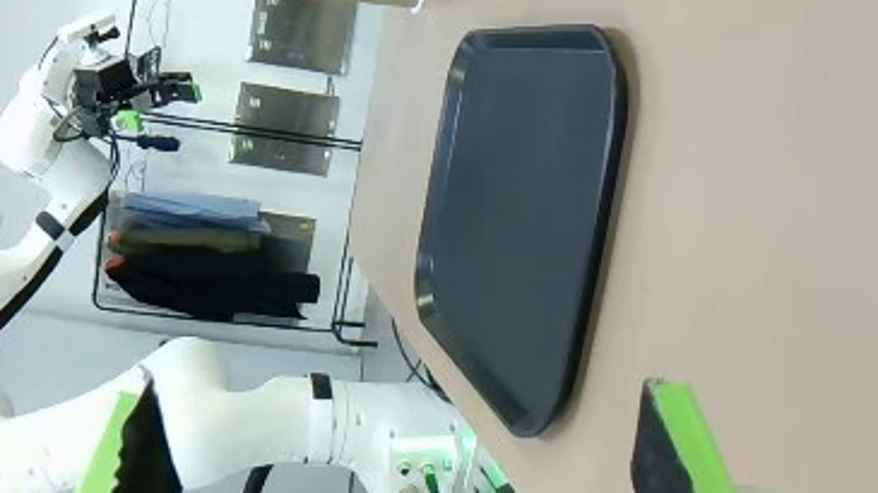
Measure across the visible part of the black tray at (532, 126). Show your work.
Real span ≈ 26.3 cm
Opposite edges: (484, 399), (550, 27)
Span in the image = sqrt((550 - 484)^2 + (399 - 27)^2) = 378 px
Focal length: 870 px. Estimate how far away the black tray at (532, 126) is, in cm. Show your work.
Depth = focal length * real span / span in the image = 870 * 26.3 / 378 = 60.5 cm
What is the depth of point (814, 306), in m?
0.314
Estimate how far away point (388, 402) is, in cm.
104.7
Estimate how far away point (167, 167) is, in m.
4.279
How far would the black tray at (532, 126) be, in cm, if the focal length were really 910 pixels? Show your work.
Depth = focal length * real span / span in the image = 910 * 26.3 / 378 = 63.3 cm
